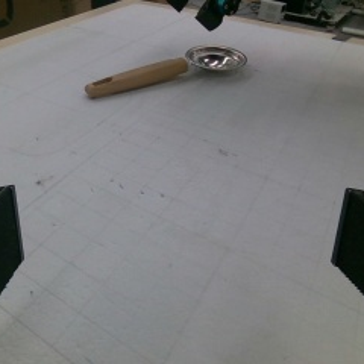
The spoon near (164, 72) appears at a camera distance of 15 inches.
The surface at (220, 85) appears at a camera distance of 16 inches.
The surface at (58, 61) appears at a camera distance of 17 inches.
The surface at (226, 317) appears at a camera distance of 7 inches.
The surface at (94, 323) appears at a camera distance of 6 inches.
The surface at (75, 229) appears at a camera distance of 8 inches.
